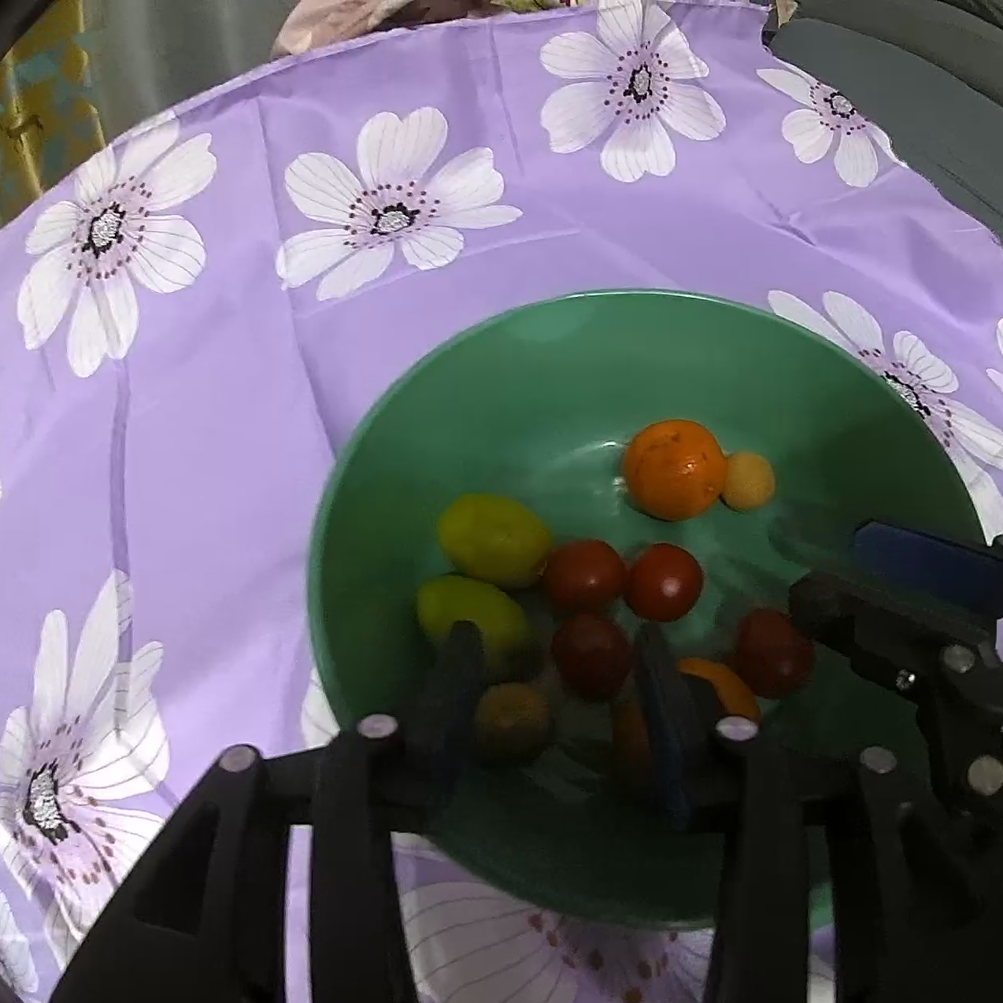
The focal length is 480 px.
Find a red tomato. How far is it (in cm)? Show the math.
Pixel: (590, 648)
Edges: (573, 617), (613, 696)
Size in pixels = sqrt((613 - 573)^2 + (696 - 617)^2) = 89 px
Real size ≈ 3.0 cm
Distance from the camera = focal length * real size / size in pixels = 480 * 3.0 / 89 = 16.2 cm
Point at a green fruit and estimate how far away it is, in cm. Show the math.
Pixel: (494, 538)
Edges: (440, 516), (545, 560)
Size in pixels = sqrt((545 - 440)^2 + (560 - 516)^2) = 114 px
Real size ≈ 4.3 cm
Distance from the camera = focal length * real size / size in pixels = 480 * 4.3 / 114 = 18.1 cm
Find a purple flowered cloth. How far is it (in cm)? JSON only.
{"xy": [161, 357], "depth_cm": 28.7}
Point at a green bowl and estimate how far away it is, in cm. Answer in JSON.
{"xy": [529, 406], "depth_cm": 19.3}
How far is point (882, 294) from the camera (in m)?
0.373
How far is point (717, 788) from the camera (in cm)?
6.5
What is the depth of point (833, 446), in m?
0.179
